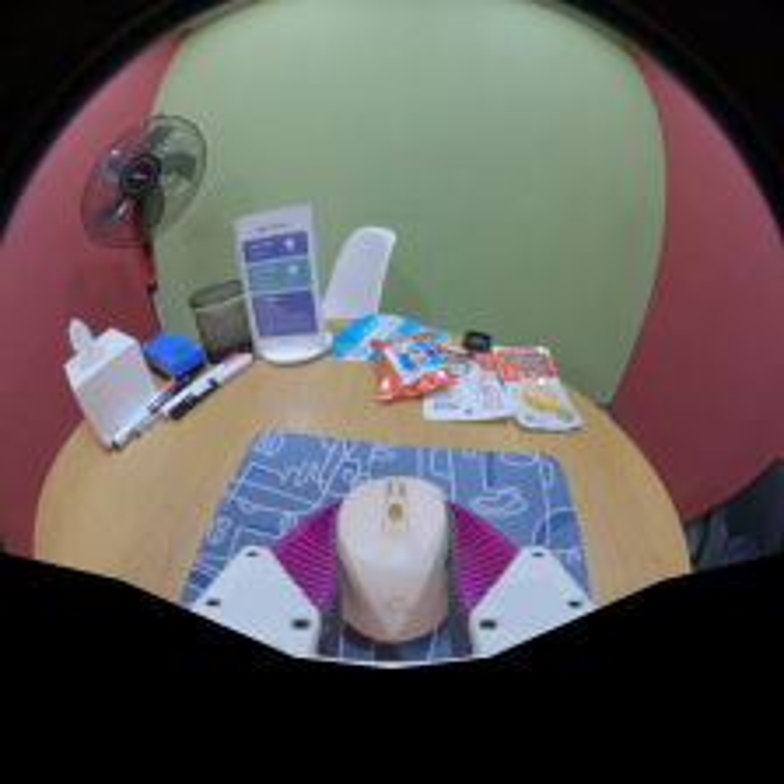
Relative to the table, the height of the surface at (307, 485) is 0.0 cm.
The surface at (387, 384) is 1.6 cm above the table.
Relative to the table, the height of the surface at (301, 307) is 7.2 cm.
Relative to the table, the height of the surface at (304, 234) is 16.5 cm.
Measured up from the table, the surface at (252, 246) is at 15.7 cm.
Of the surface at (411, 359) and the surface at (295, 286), the surface at (295, 286) is higher.
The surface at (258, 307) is 7.5 cm above the table.
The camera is 21.9 cm above the table.
